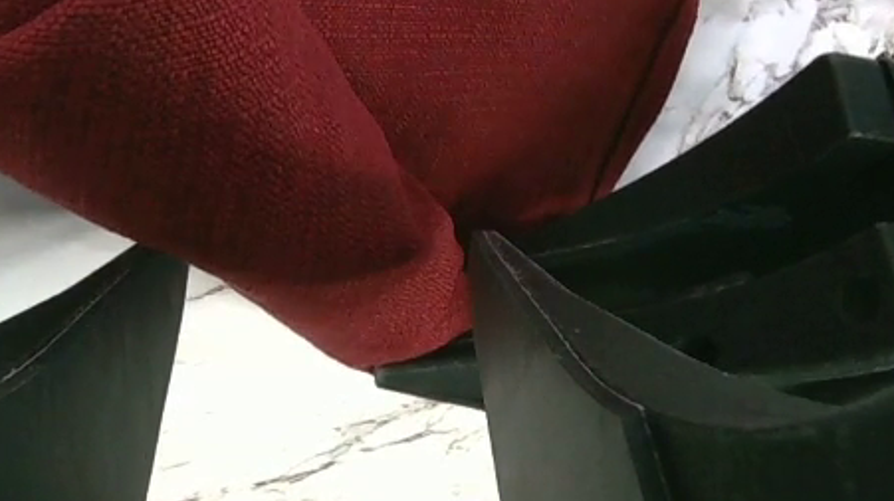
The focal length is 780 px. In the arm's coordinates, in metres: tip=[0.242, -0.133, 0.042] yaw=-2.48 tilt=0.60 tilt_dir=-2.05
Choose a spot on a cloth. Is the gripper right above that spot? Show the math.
Cloth: pixel (298, 44)
Spot straight below the gripper: (324, 249)
Error right in the image ≈ -0.003 m
Error up in the image ≈ 0.044 m
Image right, in the arm's axes = (cos(yaw), sin(yaw)) = (cos(-2.48), sin(-2.48)) = (-0.789, -0.614)
Image up, in the arm's axes = (-sin(yaw), cos(yaw)) = (0.614, -0.789)
Move = error right × image right + error up × image up = -0.003 × (-0.789, -0.614) + 0.044 × (0.614, -0.789) = (0.029, -0.033) m
New position = tip + move = (0.242, -0.133) + (0.029, -0.033) = (0.271, -0.166) m
Length of the move = √(0.029² + (-0.033)²) = 0.044 m
Lined up (within 0.02 m)? 0.044 ≥ 0.02, so no
